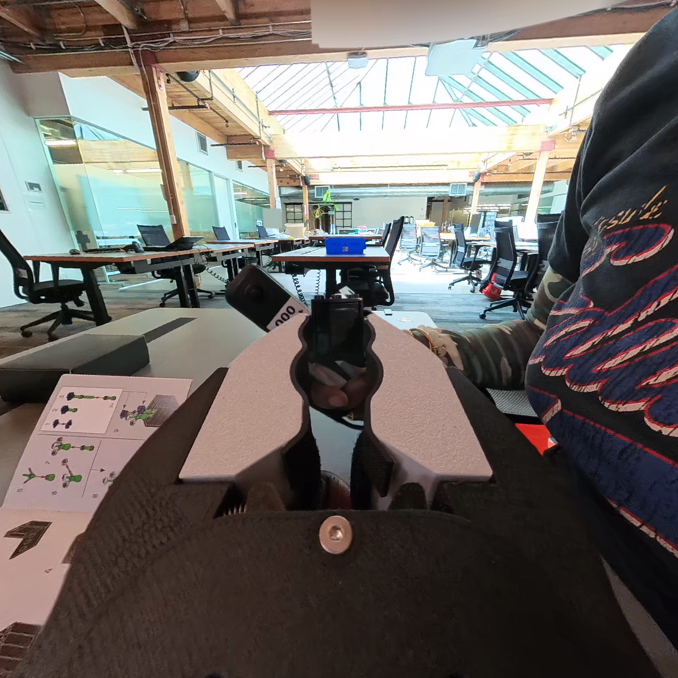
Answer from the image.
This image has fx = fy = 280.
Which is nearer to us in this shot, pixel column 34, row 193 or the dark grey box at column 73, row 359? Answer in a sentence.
Looking at pixel column 34, row 193 and the dark grey box at column 73, row 359, what sits nearer the lens is the dark grey box at column 73, row 359.
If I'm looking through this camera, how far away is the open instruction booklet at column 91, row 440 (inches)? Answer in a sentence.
Relative to the camera, the open instruction booklet at column 91, row 440 sits at a depth of 8.8 inches.
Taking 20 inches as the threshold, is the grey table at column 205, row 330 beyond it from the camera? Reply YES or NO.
YES
